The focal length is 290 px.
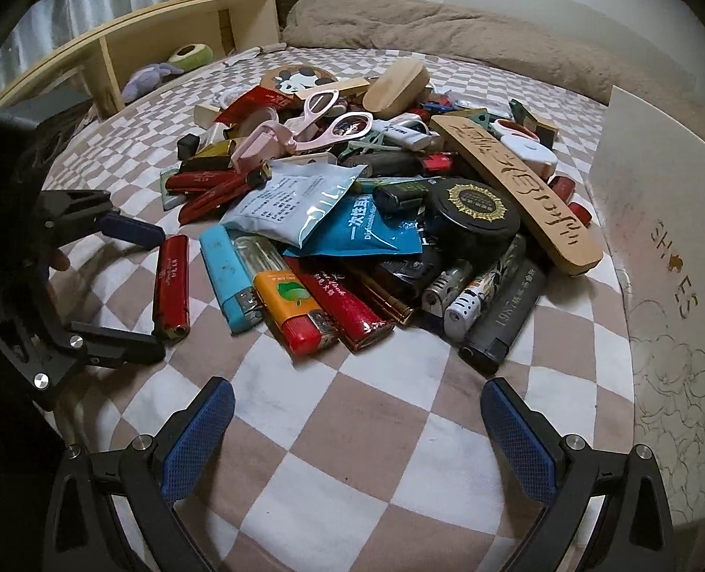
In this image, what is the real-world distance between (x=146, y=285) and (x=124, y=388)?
0.230 ft

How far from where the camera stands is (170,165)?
26.9 cm

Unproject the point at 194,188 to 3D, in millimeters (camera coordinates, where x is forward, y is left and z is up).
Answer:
(210, 133, 83)

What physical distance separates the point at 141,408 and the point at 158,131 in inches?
18.28

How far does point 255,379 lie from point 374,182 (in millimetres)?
130

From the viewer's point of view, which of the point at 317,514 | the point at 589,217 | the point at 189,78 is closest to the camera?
the point at 317,514

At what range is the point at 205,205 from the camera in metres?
0.188

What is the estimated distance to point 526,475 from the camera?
0.202 feet

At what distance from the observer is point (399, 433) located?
95mm

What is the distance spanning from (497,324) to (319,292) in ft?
0.267

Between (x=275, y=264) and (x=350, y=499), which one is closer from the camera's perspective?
(x=350, y=499)

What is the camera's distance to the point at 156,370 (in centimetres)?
11.4

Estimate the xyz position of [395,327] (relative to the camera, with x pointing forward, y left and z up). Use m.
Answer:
(0.129, -0.019, -0.018)

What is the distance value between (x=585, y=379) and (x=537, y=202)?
102 millimetres

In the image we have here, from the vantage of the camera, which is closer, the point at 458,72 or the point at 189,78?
the point at 458,72

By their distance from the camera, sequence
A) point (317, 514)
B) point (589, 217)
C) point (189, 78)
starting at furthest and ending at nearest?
point (189, 78), point (589, 217), point (317, 514)

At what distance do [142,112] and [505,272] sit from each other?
77.5 cm

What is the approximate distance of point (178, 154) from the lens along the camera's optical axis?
0.271 meters

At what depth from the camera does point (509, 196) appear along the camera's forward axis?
147 mm

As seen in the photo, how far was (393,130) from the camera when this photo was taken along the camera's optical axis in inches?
8.78

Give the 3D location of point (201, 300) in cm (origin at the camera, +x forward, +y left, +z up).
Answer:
(14.2, 8.1, -0.7)

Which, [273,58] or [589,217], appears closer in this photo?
[589,217]

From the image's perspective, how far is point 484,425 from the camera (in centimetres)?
9.4
